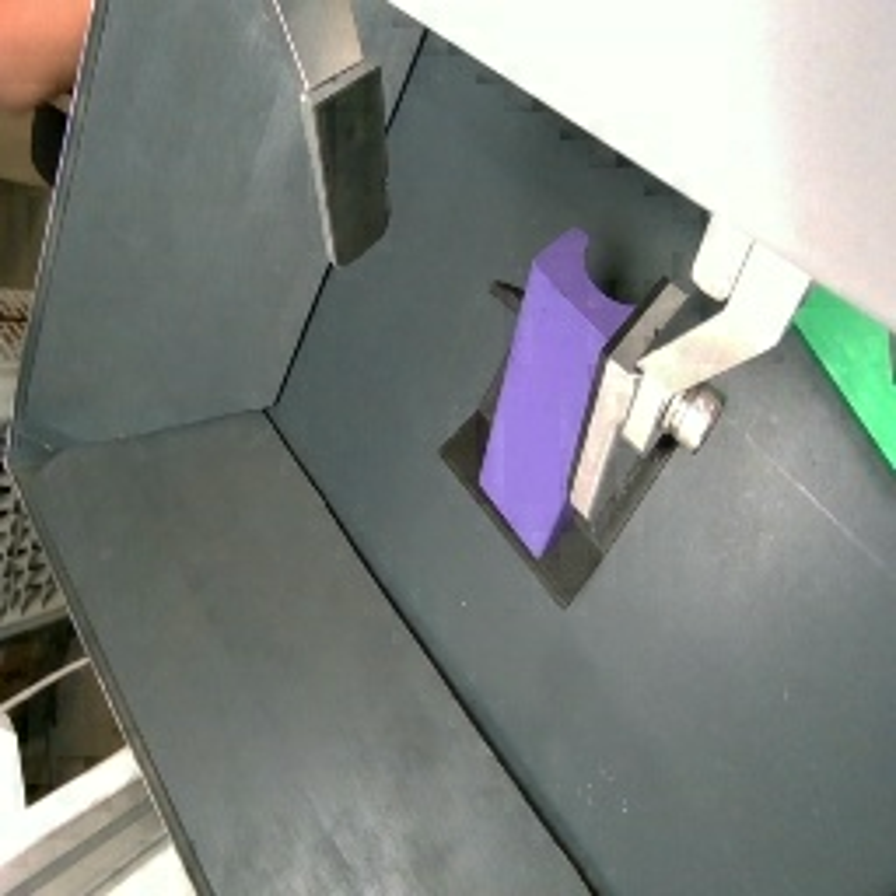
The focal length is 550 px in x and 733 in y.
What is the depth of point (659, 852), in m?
0.37
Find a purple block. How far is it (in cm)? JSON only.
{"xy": [565, 323], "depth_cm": 25.7}
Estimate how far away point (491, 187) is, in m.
0.40
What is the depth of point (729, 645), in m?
0.34
